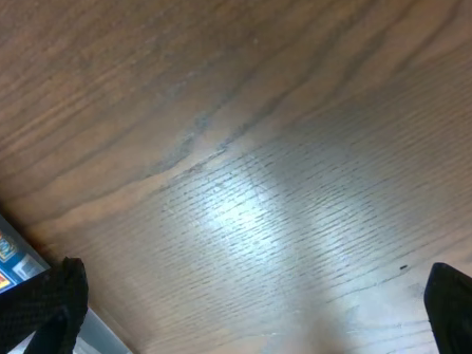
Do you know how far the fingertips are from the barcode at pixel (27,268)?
About 9.6 inches.

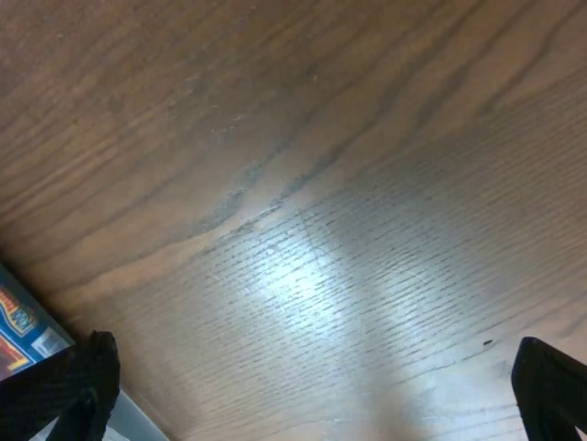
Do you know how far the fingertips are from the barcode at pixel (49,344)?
About 9.6 inches.

